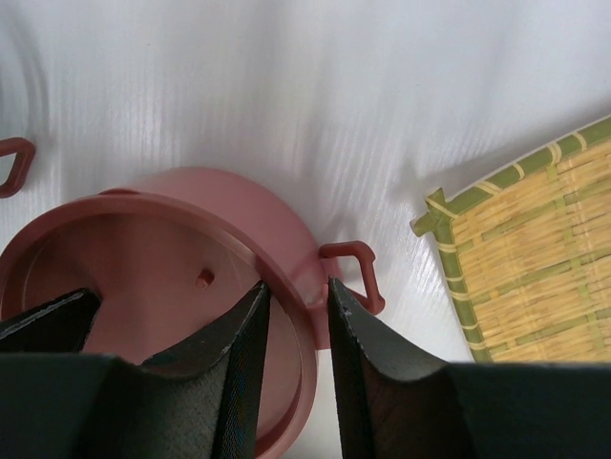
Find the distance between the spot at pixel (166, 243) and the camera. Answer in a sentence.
Looking through the camera, the spot at pixel (166, 243) is about 15.1 centimetres away.
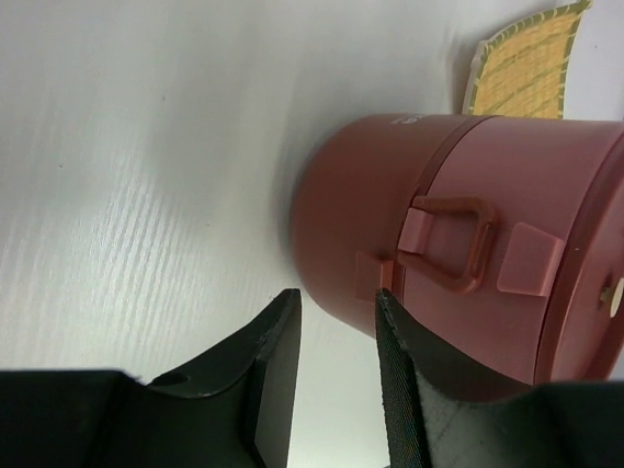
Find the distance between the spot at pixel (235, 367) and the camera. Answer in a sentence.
Looking through the camera, the spot at pixel (235, 367) is about 8.1 centimetres away.
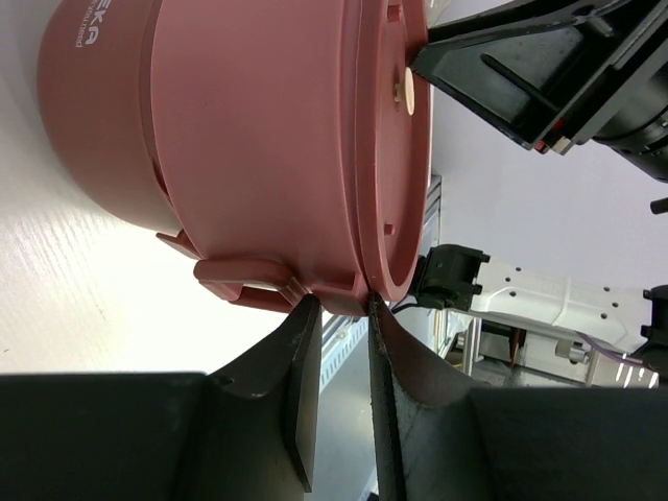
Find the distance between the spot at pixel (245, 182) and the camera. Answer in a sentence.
Looking through the camera, the spot at pixel (245, 182) is about 11.8 centimetres away.
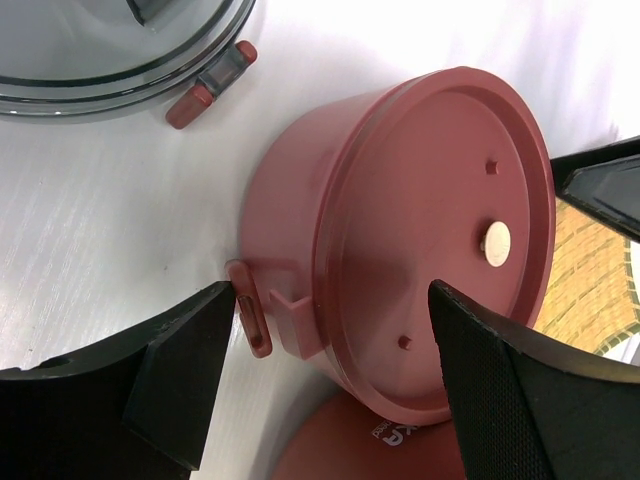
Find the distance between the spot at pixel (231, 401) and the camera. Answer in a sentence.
Looking through the camera, the spot at pixel (231, 401) is about 18.5 centimetres away.
